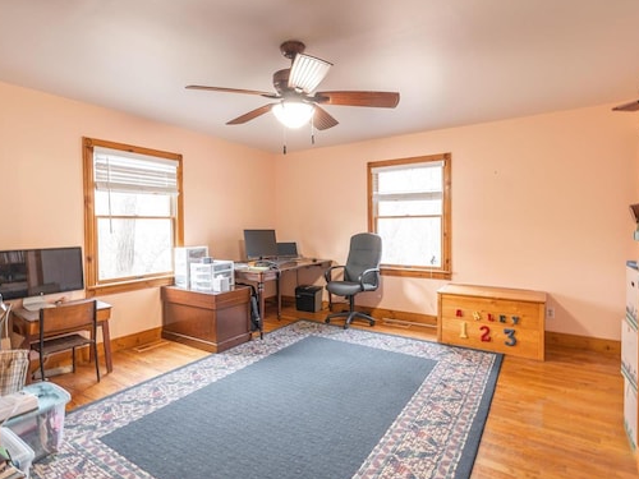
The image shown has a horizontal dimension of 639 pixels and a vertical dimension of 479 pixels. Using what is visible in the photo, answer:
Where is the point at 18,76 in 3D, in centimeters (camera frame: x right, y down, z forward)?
(-230, -125, 265)

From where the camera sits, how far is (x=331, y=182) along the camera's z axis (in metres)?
5.19

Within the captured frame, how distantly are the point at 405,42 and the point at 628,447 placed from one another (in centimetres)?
272

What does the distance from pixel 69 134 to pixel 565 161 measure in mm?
4820

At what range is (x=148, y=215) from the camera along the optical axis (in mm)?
3879

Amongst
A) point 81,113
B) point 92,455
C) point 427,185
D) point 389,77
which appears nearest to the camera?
point 92,455

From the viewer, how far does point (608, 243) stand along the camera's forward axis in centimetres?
358

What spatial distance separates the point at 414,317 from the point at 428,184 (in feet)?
5.58

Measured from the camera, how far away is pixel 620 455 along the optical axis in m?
2.02

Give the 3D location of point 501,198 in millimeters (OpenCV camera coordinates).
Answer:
(2041, -460, 4065)

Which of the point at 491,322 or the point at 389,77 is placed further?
the point at 491,322

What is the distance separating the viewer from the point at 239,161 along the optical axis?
498 centimetres

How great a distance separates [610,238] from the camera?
3572 mm

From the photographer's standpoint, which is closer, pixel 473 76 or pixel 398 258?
pixel 473 76

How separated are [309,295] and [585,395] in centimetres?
315

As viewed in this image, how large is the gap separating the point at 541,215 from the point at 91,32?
4.23 meters

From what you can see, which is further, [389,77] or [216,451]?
[389,77]

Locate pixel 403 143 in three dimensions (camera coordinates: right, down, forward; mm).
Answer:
(1073, -1235, 4621)

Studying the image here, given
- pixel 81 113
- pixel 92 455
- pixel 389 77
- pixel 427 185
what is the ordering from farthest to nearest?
pixel 427 185 > pixel 81 113 > pixel 389 77 > pixel 92 455

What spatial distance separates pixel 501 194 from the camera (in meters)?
4.06

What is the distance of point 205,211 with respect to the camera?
14.7 ft

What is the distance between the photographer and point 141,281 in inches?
147

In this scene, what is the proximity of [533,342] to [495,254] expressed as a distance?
1.07 m
